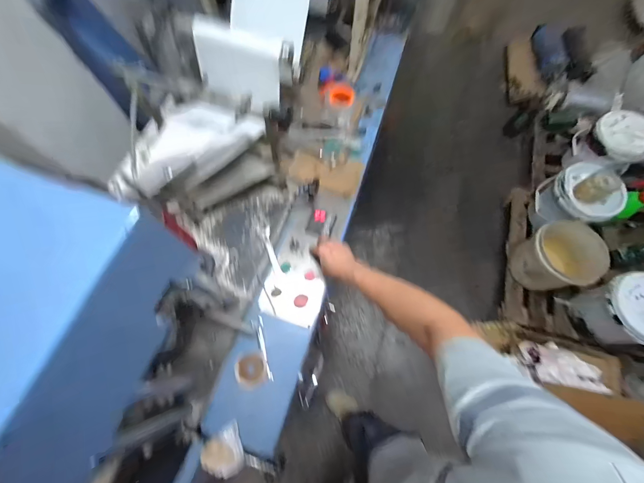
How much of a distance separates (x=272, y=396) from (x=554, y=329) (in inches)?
55.78

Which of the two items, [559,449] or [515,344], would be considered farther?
[515,344]

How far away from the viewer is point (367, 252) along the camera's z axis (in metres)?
1.65

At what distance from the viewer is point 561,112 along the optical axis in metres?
1.76

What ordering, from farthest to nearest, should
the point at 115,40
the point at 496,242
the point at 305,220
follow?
the point at 496,242 → the point at 115,40 → the point at 305,220

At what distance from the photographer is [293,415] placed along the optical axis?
1.27 m

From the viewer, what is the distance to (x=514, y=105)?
1.76 meters

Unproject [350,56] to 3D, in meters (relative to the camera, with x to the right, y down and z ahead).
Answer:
(0.092, -0.587, 0.903)

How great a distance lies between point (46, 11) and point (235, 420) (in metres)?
1.38

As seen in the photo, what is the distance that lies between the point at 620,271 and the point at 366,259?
45.33 inches

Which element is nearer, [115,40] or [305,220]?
[305,220]

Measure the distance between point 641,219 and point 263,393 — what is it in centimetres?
193.2

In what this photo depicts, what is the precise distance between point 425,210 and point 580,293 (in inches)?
30.45

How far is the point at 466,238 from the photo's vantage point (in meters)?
1.50

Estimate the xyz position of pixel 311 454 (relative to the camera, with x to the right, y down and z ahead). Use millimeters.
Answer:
(-44, 911, 1220)

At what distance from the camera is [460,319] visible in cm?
42.9

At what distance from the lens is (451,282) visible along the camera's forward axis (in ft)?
5.04

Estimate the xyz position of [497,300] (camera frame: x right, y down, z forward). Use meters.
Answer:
(0.865, 0.291, 1.404)

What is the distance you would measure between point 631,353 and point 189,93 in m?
2.06

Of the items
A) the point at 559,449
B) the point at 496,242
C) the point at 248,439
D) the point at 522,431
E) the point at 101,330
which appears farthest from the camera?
the point at 496,242

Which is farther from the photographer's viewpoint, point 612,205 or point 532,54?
point 532,54

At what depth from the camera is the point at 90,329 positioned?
25.6 cm

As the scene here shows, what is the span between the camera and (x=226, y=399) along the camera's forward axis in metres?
0.62
